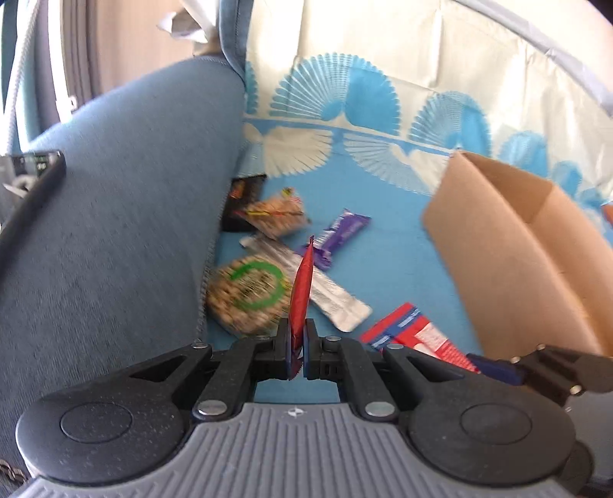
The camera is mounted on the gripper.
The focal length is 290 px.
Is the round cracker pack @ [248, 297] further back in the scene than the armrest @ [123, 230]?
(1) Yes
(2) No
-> (1) Yes
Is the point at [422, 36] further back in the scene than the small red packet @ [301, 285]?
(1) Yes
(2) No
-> (1) Yes
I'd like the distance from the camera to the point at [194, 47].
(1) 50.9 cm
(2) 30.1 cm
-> (1) 50.9 cm
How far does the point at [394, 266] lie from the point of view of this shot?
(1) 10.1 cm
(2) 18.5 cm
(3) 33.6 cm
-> (3) 33.6 cm
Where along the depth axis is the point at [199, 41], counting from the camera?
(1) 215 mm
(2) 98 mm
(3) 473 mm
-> (3) 473 mm
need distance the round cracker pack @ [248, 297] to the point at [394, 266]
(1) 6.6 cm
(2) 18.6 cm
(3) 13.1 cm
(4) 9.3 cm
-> (2) 18.6 cm
